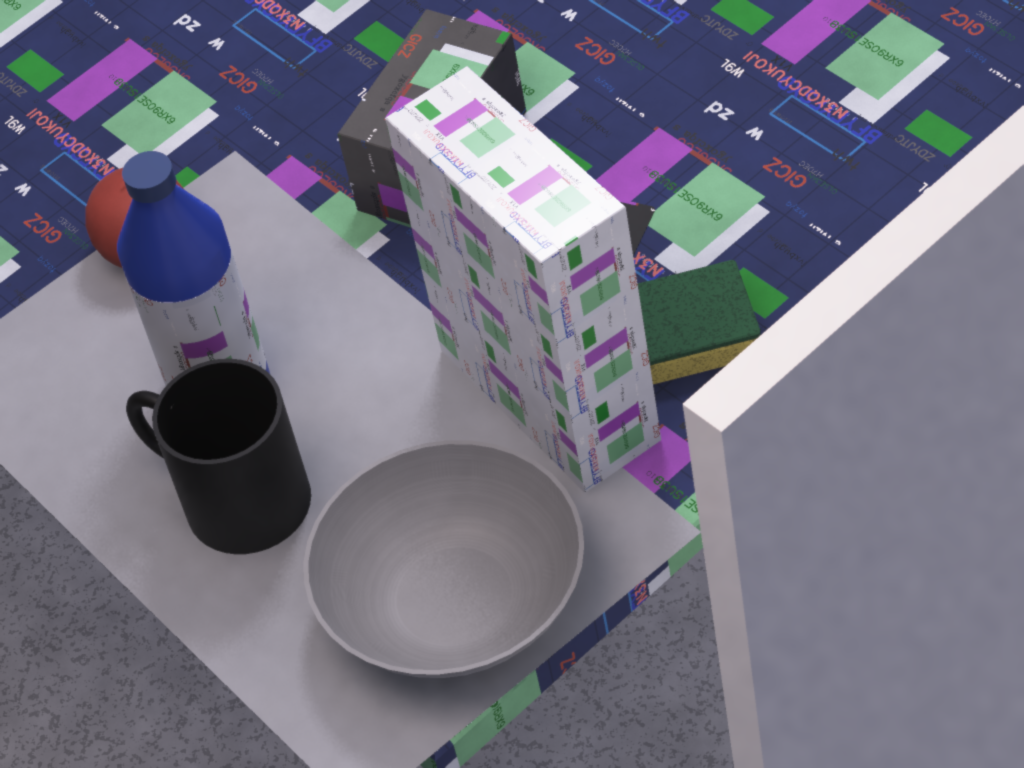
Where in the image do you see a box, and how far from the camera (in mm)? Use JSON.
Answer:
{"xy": [528, 276], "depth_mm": 1671}

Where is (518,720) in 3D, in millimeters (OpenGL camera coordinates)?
(6, -309, -2700)

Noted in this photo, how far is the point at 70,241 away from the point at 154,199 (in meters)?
0.27

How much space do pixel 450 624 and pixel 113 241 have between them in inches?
14.52

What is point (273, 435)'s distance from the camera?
1757 mm

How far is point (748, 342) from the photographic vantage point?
184.5cm

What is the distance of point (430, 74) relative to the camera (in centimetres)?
194.4

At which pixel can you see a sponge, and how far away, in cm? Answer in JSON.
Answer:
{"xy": [696, 320], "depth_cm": 185.2}

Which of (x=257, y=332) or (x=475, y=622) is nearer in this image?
(x=475, y=622)

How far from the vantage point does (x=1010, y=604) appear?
4.553 feet

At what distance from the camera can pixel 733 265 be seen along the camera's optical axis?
6.154 feet

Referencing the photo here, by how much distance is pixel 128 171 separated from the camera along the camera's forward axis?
5.720 feet

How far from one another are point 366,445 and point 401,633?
0.15 meters

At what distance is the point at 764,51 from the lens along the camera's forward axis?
2.02 metres

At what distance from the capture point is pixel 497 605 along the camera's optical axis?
176.6 centimetres

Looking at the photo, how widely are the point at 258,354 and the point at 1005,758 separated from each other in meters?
0.60

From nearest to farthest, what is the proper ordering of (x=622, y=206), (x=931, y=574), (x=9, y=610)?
(x=931, y=574), (x=622, y=206), (x=9, y=610)

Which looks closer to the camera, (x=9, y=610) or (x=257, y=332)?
(x=257, y=332)

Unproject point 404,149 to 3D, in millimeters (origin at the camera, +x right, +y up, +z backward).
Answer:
(-63, 138, -1728)
